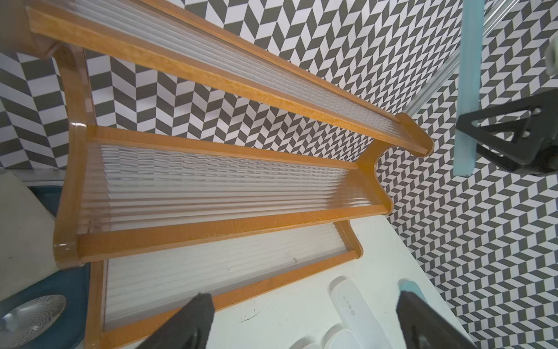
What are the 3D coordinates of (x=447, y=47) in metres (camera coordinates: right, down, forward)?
(0.434, -0.372, 0.558)

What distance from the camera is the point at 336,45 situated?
1.292ft

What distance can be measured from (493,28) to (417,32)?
0.262 m

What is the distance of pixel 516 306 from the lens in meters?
0.547

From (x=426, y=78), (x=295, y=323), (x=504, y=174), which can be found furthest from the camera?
(x=426, y=78)

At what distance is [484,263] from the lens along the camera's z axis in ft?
1.945

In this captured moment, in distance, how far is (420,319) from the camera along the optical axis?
7.0 centimetres

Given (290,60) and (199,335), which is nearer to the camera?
(199,335)

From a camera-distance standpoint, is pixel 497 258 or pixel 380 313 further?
pixel 497 258

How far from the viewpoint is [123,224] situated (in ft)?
0.565

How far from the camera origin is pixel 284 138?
1.722ft

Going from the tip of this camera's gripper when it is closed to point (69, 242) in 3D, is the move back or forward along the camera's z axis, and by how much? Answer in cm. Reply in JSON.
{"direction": "forward", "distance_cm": 4.4}

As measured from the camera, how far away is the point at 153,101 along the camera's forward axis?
1.007 ft

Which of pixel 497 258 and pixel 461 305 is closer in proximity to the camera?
pixel 497 258

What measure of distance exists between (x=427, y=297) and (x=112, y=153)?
0.772 metres

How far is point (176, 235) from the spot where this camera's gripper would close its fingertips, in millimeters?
146

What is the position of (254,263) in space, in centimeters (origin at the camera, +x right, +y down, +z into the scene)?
(-7.5, 13.7, 36.7)

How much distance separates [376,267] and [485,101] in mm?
542

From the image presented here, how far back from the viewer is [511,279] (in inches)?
21.63

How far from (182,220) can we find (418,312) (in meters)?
0.206

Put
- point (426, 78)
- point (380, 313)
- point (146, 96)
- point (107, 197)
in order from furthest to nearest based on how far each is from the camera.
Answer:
point (426, 78), point (380, 313), point (146, 96), point (107, 197)

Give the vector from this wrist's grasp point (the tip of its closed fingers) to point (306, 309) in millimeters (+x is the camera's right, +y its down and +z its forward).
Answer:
(22, 172, 279)

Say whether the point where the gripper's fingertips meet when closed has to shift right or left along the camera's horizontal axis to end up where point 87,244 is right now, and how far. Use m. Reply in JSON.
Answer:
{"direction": "left", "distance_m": 0.160}

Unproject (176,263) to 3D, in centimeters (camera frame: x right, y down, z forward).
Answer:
(-18.4, 11.4, 30.3)

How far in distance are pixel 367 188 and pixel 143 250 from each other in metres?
0.426

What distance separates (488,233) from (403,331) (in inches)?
28.87

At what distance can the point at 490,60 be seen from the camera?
0.545 metres
